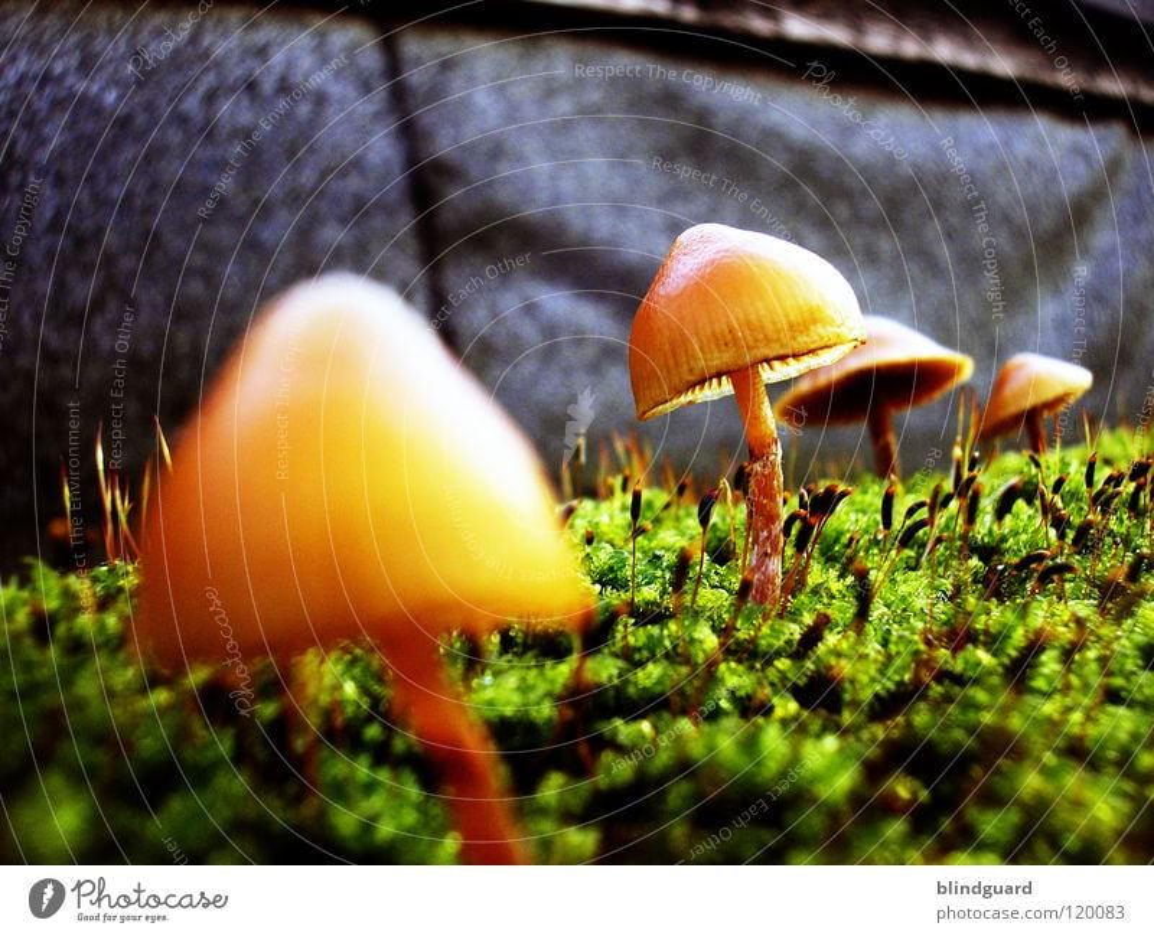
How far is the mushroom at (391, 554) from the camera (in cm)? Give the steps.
Edges: (306, 282), (520, 863)
Physical size ≈ 4.8 cm
Size in pixels = √((520 − 306)² + (863 − 282)²) = 619 px
Focal length ≈ 1290 px
Depth = focal length × physical size ÷ size in pixels = 1290 × 4.8 ÷ 619 = 10.0 cm
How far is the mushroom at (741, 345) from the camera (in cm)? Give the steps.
Edges: (853, 289), (750, 598)
Physical size ≈ 2.6 cm
Size in pixels = √((853 − 750)² + (598 − 289)²) = 326 px
Depth = focal length × physical size ÷ size in pixels = 1290 × 2.6 ÷ 326 = 10.3 cm
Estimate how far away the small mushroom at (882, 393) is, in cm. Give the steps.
Edges: (967, 354), (878, 473)
Physical size ≈ 1.7 cm
Size in pixels = √((967 − 878)² + (473 − 354)²) = 149 px
Depth = focal length × physical size ÷ size in pixels = 1290 × 1.7 ÷ 149 = 14.7 cm
